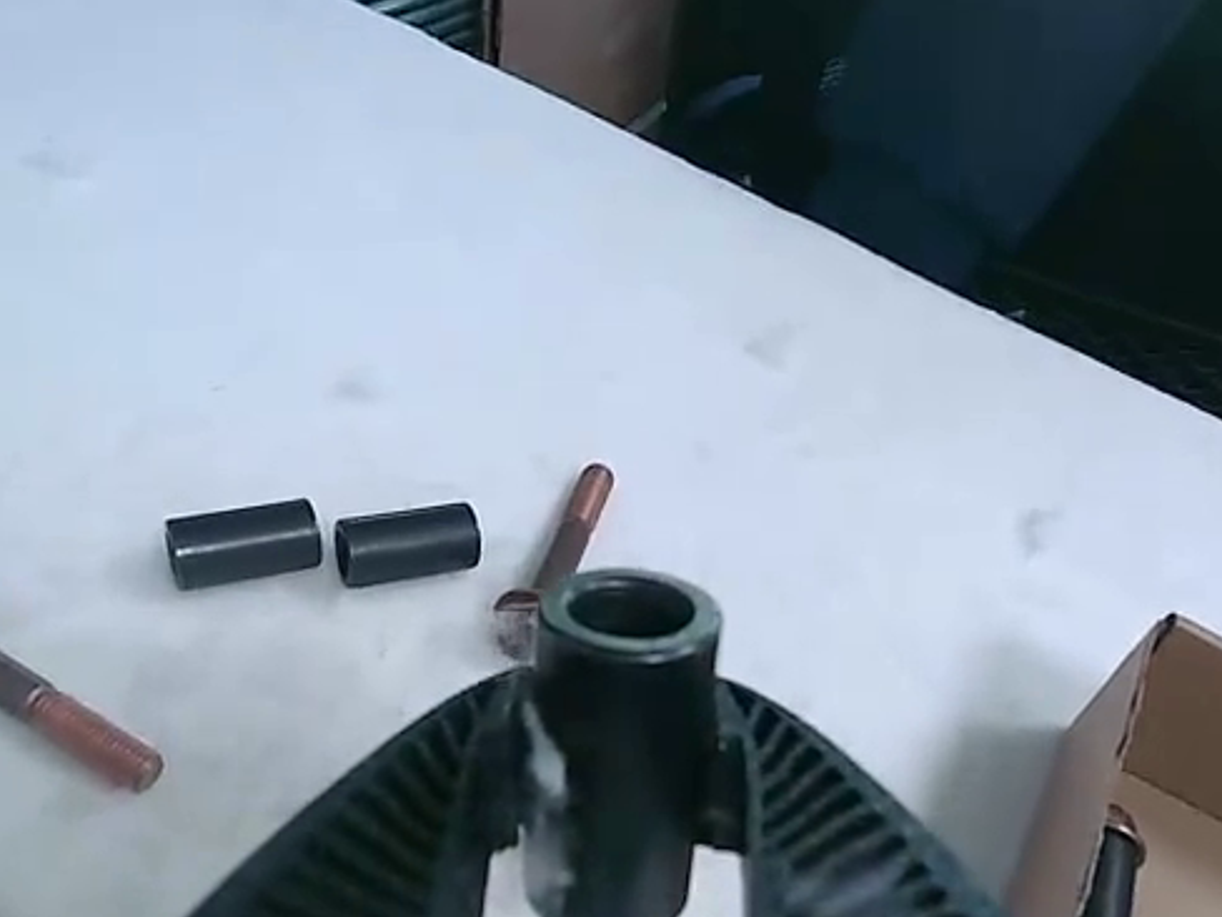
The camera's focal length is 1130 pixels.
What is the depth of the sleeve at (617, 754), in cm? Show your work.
True span ~ 2.0 cm
Endpoints: (528, 753), (716, 757)
Span in pixels = sqrt((716 - 528)**2 + (757 - 753)**2) = 188 px
Distance from the camera = focal length * true span / span in pixels = 1130 * 2.0 / 188 = 12.0 cm
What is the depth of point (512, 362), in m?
0.360
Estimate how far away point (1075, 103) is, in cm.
43.2
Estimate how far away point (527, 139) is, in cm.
47.1
